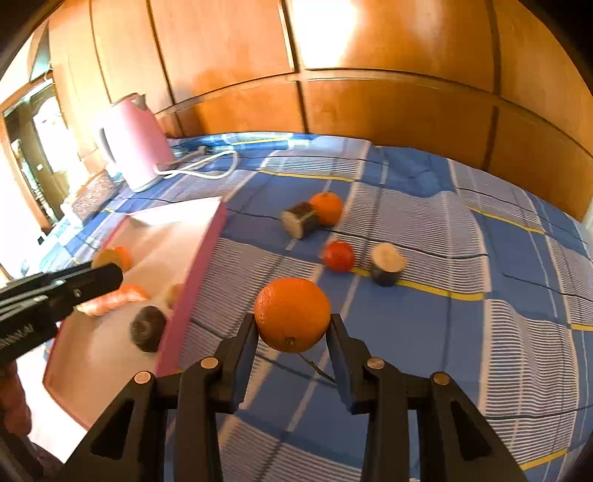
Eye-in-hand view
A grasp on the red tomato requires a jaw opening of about 1.2 inches.
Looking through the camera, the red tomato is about 8.0 inches away.
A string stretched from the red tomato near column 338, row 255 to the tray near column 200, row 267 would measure 5.4 inches.
